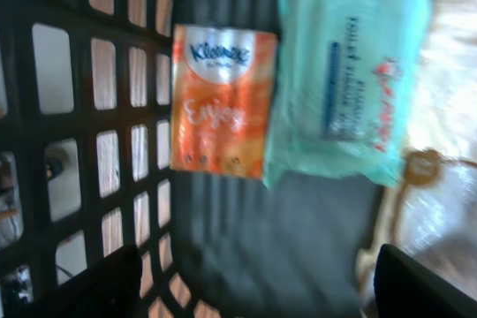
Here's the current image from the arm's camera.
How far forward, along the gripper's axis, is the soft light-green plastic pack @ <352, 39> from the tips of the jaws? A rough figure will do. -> About 7 cm along the axis.
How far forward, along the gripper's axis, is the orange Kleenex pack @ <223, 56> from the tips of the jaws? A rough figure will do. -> About 8 cm along the axis.
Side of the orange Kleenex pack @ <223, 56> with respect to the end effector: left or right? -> Left, no doubt.
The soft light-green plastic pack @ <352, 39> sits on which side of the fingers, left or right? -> It's right for the soft light-green plastic pack @ <352, 39>.
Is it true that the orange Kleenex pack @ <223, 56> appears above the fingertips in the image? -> Yes.
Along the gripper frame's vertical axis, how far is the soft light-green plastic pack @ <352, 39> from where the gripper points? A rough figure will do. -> The gripper's vertical error to the soft light-green plastic pack @ <352, 39>, expressed in its own frame, is 6 cm up.
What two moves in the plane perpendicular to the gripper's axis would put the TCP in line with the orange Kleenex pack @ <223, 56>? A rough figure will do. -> To line the gripper up with the orange Kleenex pack @ <223, 56> in its own frame, it should move 1 cm left and 6 cm up.
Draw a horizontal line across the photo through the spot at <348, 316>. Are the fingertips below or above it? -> The fingertips appear above the spot at <348, 316> in the photo.
